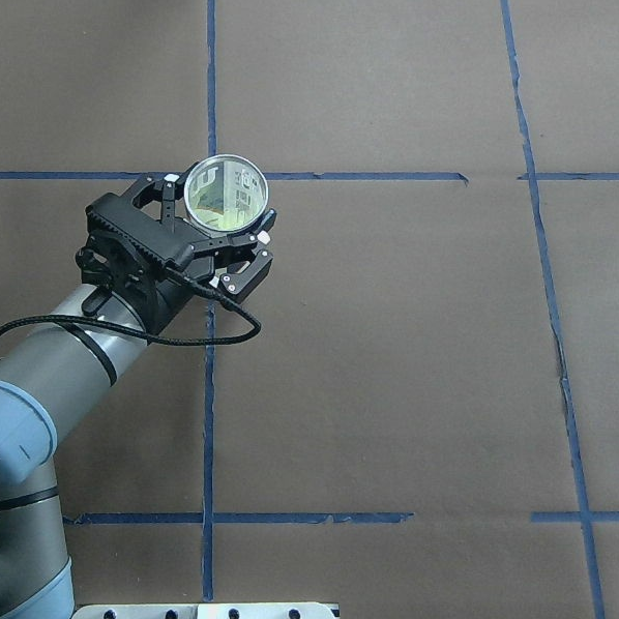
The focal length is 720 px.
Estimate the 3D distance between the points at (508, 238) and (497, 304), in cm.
8.5
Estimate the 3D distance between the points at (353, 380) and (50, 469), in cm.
35.3
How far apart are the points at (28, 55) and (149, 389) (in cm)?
47.8
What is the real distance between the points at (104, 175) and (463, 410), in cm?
50.4
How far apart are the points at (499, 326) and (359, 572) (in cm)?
31.5
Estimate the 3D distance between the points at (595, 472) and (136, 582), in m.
0.499
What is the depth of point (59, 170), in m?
0.898
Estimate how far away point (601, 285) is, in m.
0.853
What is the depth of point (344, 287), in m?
0.848
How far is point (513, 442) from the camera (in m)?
0.788
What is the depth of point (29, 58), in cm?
95.5
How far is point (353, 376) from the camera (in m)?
0.811
